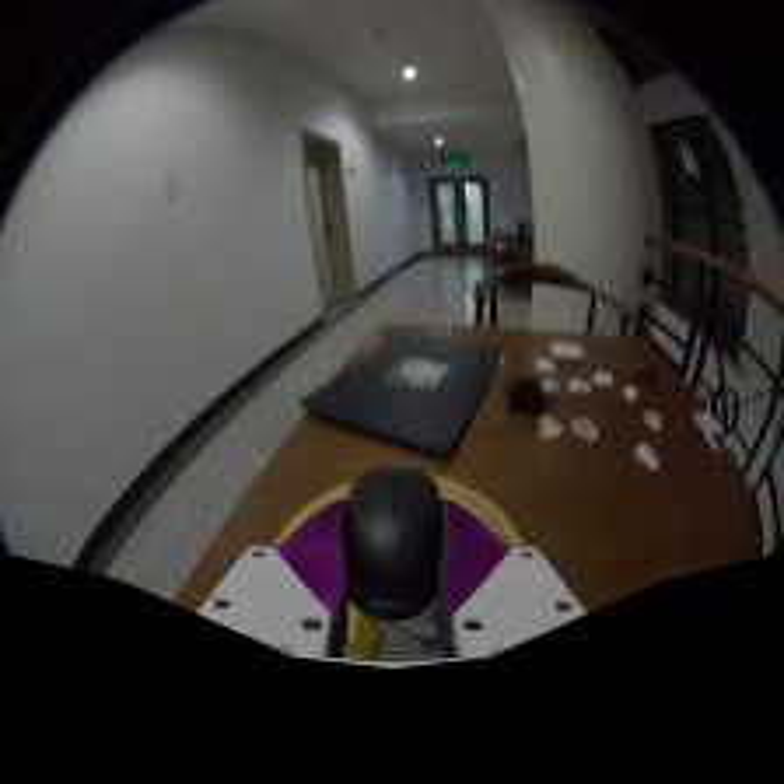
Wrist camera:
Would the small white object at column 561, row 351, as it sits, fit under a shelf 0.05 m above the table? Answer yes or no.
yes

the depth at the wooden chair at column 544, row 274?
approx. 1.153 m

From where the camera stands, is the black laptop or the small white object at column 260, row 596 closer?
the small white object

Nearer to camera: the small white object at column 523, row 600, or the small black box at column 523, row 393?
the small white object

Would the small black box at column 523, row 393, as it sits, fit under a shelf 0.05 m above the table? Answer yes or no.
yes

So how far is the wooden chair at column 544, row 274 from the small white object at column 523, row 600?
approx. 1.375 m

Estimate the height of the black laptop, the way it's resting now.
approx. 0.019 m

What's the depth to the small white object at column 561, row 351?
approx. 0.509 m

